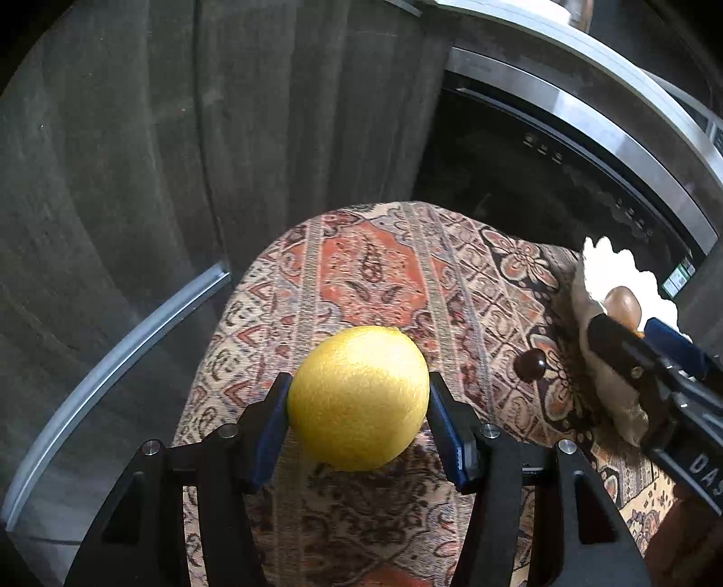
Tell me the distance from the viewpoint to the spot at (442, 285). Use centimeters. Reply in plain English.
It's roughly 23.9 cm from the lens.
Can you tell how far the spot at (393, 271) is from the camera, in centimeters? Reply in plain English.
The depth is 24.1 cm.
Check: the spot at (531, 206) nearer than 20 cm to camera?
no
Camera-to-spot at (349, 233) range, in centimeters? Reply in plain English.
Close to 26.5 cm.
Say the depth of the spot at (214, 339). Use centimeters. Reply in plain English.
Somewhere near 18.3 cm.
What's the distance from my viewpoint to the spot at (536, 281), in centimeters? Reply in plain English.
I'd estimate 26.7 cm.
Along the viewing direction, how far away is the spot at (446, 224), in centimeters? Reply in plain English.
The depth is 30.1 cm.
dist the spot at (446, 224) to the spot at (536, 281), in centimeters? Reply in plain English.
Roughly 12.4 cm in a straight line.
